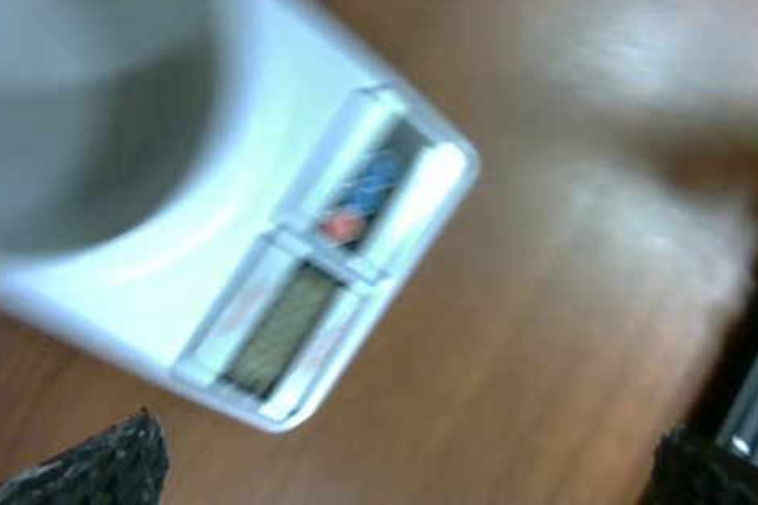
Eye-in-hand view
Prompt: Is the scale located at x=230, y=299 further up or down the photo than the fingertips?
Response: up

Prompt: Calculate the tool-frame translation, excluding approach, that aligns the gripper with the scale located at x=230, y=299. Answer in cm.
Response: left by 7.6 centimeters / down by 3.2 centimeters

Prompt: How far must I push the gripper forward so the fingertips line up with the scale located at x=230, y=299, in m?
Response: roughly 0.113 meters

